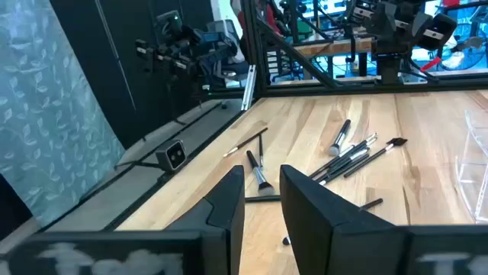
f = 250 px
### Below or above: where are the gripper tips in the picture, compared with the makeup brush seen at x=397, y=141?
below

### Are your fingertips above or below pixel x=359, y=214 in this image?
above

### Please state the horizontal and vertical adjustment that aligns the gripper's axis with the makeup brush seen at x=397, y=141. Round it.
right 26 cm / down 10 cm

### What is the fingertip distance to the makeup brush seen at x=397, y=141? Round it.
41 cm

